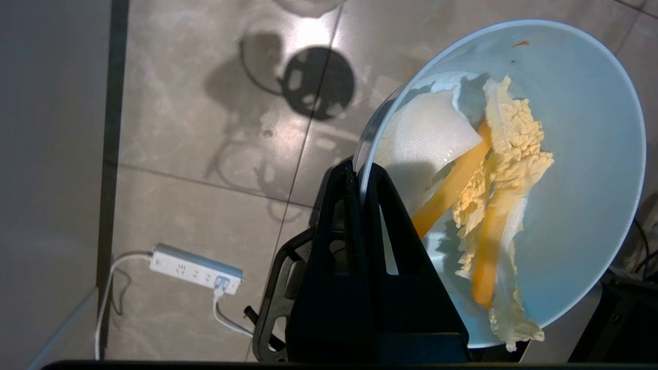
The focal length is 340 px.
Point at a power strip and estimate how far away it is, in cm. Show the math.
Location: (179, 263)
Opposite edges: (152, 255), (240, 282)
Size in pixels = √((240 − 152)² + (282 − 255)²) = 92 px
True size ≈ 21.4 cm
Distance from the camera = focal length × true size ÷ size in pixels = 340 × 21.4 ÷ 92 = 79.1 cm
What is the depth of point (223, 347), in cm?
95.3
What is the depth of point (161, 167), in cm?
73.7
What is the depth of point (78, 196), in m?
0.567
